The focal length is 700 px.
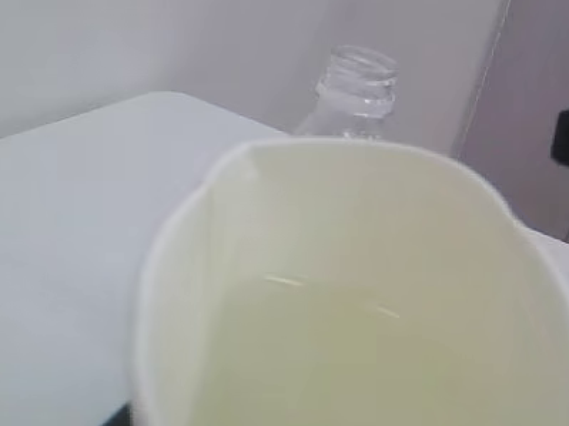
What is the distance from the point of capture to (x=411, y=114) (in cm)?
133.0

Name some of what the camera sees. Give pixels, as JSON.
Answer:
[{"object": "cup", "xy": [361, 379]}]

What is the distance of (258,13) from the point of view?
2.464ft

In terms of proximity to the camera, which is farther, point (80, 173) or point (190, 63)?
point (190, 63)

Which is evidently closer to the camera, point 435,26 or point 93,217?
point 93,217

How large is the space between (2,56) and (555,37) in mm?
1431

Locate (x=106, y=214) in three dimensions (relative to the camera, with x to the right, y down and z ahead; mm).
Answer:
(-113, 1, 455)

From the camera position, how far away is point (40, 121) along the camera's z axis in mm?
563

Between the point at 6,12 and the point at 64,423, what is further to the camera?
the point at 6,12

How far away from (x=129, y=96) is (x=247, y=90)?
0.639ft

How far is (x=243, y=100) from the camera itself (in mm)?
805

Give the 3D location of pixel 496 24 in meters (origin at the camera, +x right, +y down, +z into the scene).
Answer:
(0.472, -0.418, 1.544)

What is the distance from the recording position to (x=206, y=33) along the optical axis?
0.689 metres

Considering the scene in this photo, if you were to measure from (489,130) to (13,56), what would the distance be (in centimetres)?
149.5

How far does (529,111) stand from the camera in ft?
5.730

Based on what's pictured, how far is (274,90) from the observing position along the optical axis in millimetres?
856

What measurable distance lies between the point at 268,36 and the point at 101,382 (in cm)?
54.0

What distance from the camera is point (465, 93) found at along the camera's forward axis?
161.6cm
